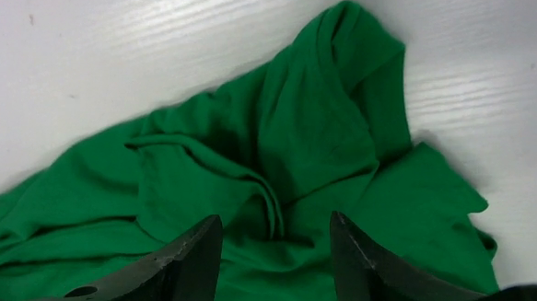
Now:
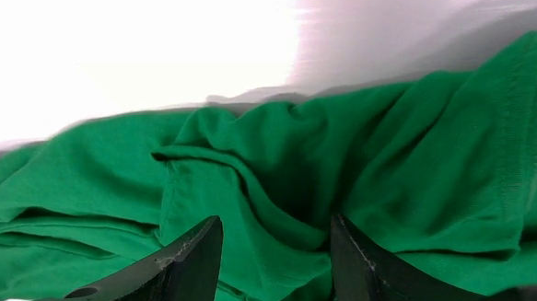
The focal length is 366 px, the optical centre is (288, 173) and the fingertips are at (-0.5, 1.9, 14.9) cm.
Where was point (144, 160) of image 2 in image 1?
[123, 159]
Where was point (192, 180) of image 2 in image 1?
[156, 165]
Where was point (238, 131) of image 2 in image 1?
[179, 116]
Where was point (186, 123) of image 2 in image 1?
[146, 121]
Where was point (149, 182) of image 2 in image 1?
[129, 179]
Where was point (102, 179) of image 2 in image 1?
[96, 182]
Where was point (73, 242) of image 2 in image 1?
[78, 248]
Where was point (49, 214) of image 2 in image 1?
[58, 227]
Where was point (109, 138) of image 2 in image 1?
[96, 147]
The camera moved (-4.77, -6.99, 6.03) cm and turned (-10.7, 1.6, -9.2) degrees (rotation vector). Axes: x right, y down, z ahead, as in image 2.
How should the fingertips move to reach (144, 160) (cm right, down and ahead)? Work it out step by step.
Match in image 1: (123, 159)
Lens distortion: small
With the camera's turn undone = (123, 159) rotated by (10.7, -1.6, 9.2) degrees = (115, 60)
Disparity in y = 60 − 160 = -100 px
Pixels from centre = 60 − 173 = -113 px
Depth = (focal length × move down − pixels from centre × move ahead) ÷ disparity = (366 × (-6.99) − (-113) × 6.03) ÷ (-100) = (-2558.34 − (-681.39)) ÷ (-100) = -1876.95 ÷ (-100) = 18.8 cm
Right of the camera = (x − centre x) × depth ÷ focal length = (144 − 288) × 18.8 ÷ 366 = -7.4 cm
Down from the camera = (y − centre y) × depth ÷ focal length = (160 − 173) × 18.8 ÷ 366 = -0.7 cm
Offset = (right, down, depth) − fingertips = (-7.4, -0.7, 18.8) − (-0.5, 1.9, 14.9) = (-6.9, -2.6, 3.9) cm
Between the fingers? no
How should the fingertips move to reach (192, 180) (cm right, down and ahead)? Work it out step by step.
Match in image 1: (156, 165)
Lens distortion: small
With the camera's turn undone = (156, 165) rotated by (10.7, -1.6, 9.2) degrees = (149, 72)
Disparity in y = 72 − 180 = -108 px
Pixels from centre = 72 − 173 = -101 px
Depth = (focal length × move down − pixels from centre × move ahead) ÷ disparity = (366 × (-6.99) − (-101) × 6.03) ÷ (-108) = (-2558.34 − (-609.03)) ÷ (-108) = -1949.31 ÷ (-108) = 18.0 cm
Right of the camera = (x − centre x) × depth ÷ focal length = (192 − 288) × 18.0 ÷ 366 = -4.7 cm
Down from the camera = (y − centre y) × depth ÷ focal length = (180 − 173) × 18.0 ÷ 366 = 0.3 cm
Offset = (right, down, depth) − fingertips = (-4.7, 0.3, 18.0) − (-0.5, 1.9, 14.9) = (-4.2, -1.6, 3.1) cm
Between the fingers? no
